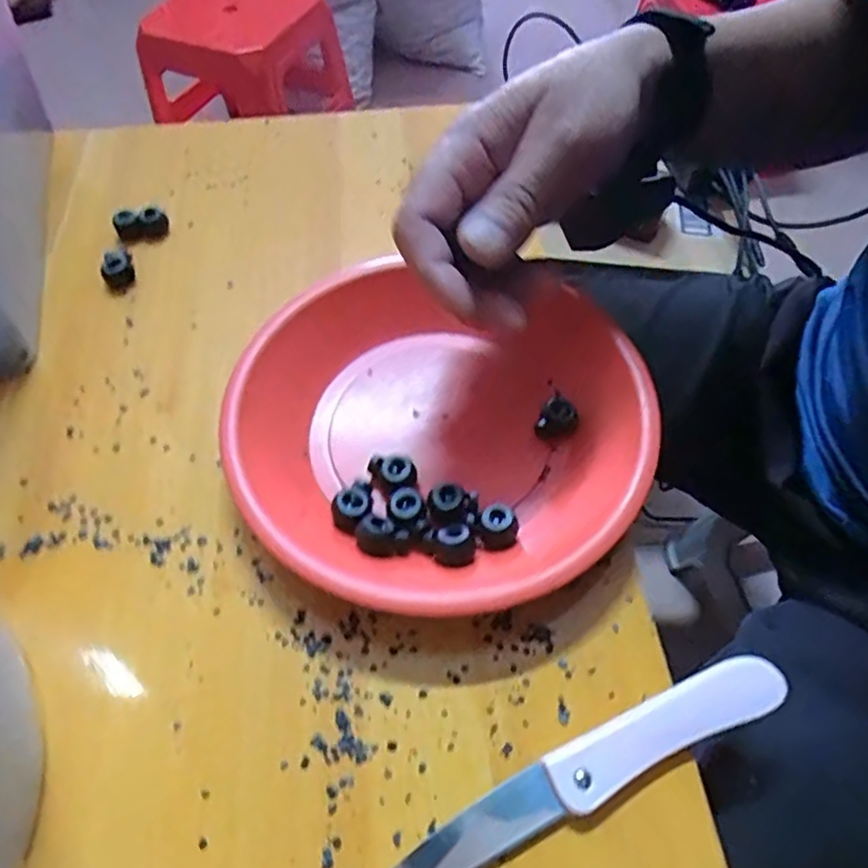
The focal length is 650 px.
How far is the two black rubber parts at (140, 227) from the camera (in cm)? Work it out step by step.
Edge pixels: (114, 229), (169, 222)
True span ≈ 3.5 cm
Span in pixels = √((169 - 114)² + (229 - 222)²) = 55 px
Distance = focal length · true span / span in pixels = 650 · 3.5 / 55 = 41.4 cm
